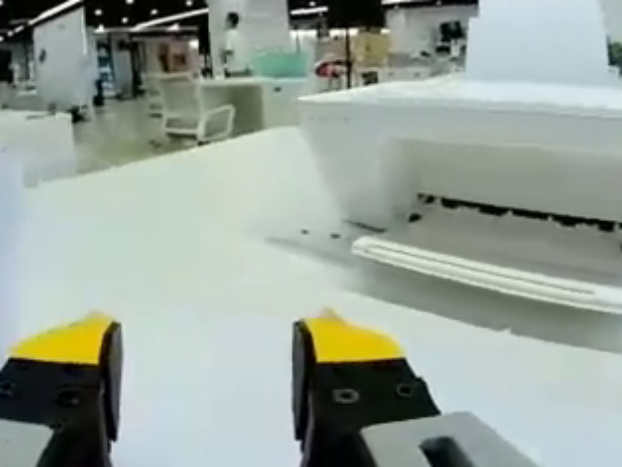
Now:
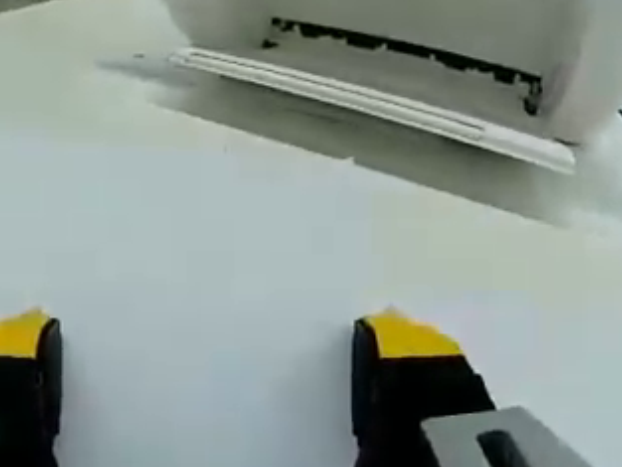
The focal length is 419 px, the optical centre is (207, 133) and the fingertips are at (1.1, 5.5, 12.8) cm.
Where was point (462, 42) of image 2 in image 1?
[571, 206]
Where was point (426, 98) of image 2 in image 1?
[544, 262]
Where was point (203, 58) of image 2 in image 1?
[376, 250]
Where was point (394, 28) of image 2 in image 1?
[516, 200]
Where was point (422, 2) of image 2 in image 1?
[538, 177]
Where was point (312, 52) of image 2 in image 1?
[451, 225]
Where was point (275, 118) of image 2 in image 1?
[431, 296]
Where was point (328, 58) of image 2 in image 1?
[465, 231]
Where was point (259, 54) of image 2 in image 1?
[410, 234]
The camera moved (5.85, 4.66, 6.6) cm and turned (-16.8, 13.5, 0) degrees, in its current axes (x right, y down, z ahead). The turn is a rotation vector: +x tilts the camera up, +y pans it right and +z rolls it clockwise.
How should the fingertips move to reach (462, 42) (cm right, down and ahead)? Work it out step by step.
In image 1: (571, 206)
Lens distortion: too large to triangulate
Depth ≈ 27.5 cm
Right of the camera ≈ 19.7 cm
Down from the camera ≈ -7.0 cm
Offset = (right, down, depth) − fingertips = (19.7, -7.0, 27.5) − (1.1, 5.5, 12.8) = (18.6, -12.5, 14.7) cm
Between the fingers? no
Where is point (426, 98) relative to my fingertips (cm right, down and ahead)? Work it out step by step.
In image 1: (544, 262)
Lens distortion: too large to triangulate
Depth ≈ 26.7 cm
Right of the camera ≈ 15.5 cm
Down from the camera ≈ -2.5 cm
Offset = (right, down, depth) − fingertips = (15.5, -2.5, 26.7) − (1.1, 5.5, 12.8) = (14.4, -8.0, 13.9) cm
Between the fingers? no
